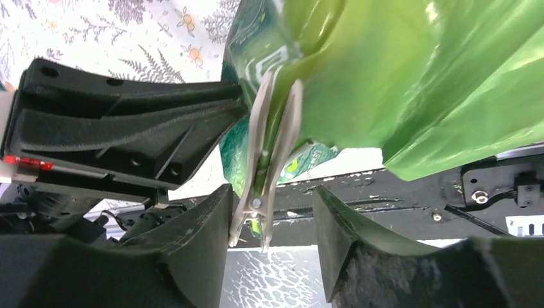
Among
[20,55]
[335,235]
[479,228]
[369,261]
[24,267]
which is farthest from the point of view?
[20,55]

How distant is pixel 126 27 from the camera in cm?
32.9

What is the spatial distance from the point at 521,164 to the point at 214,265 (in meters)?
0.312

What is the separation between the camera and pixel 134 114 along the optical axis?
181mm

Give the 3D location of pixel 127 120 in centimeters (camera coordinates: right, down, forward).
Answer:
(-8.7, -2.1, 16.3)

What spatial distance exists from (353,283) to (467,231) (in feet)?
1.109

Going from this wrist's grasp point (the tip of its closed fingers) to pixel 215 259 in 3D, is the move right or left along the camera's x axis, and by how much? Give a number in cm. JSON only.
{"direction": "left", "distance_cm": 2.1}

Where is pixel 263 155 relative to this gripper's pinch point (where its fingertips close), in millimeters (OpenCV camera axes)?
(-4, -19, -25)

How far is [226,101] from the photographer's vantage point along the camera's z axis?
177 millimetres

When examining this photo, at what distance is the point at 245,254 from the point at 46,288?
19.52 inches

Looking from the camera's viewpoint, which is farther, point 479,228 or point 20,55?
point 20,55

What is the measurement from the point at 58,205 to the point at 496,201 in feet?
1.323

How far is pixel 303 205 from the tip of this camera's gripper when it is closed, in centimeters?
25.4

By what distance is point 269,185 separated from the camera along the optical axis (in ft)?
0.426

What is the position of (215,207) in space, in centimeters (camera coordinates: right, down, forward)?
(-2.3, 1.9, 10.7)

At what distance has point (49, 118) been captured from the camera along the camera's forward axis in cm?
14.6

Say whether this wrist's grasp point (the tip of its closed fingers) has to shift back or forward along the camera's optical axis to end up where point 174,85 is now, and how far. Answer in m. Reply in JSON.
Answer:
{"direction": "forward", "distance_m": 0.029}

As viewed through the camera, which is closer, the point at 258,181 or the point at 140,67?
the point at 258,181

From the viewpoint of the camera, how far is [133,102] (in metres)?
0.174

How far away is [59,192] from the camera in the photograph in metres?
0.163

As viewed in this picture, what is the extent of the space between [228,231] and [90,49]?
36.7cm

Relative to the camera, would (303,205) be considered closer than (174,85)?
No

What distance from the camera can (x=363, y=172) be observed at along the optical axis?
1.101 ft

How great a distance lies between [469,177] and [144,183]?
31.1 centimetres

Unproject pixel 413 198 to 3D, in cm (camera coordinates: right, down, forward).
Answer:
(16.7, 5.0, 33.2)

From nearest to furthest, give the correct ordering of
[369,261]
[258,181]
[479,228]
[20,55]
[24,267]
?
[24,267] < [369,261] < [258,181] < [479,228] < [20,55]

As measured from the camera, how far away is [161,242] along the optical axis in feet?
0.237
